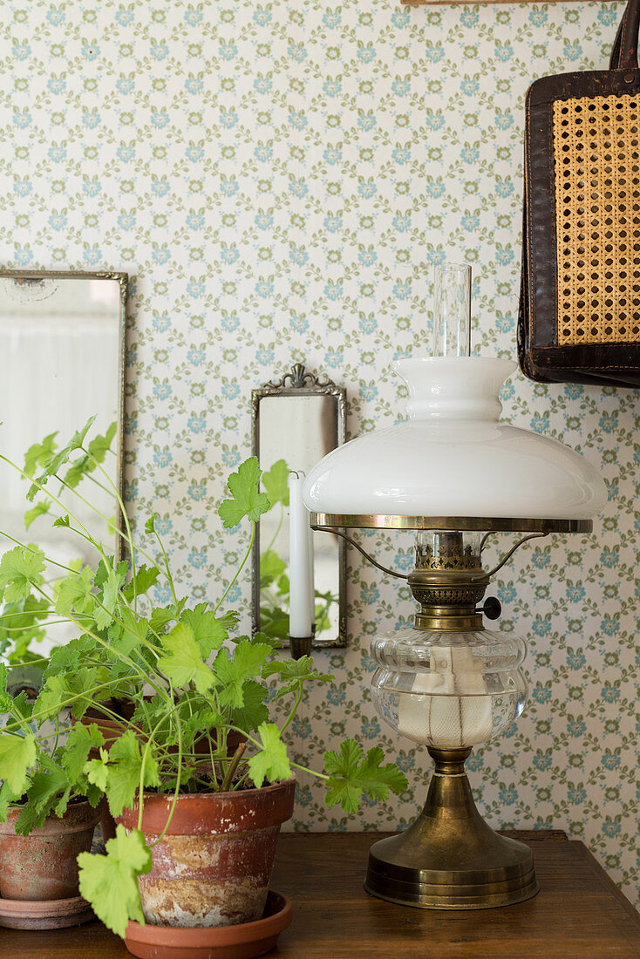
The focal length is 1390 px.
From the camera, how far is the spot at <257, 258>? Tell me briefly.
Maybe 143 cm.
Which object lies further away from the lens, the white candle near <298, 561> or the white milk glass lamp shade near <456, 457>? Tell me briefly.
Looks like the white candle.
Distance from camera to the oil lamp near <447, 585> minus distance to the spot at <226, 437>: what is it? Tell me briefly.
Roughly -22 cm.
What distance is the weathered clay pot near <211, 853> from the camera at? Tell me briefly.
106 cm or so.
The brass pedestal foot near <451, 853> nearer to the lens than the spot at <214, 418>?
yep
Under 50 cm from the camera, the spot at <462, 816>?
nope
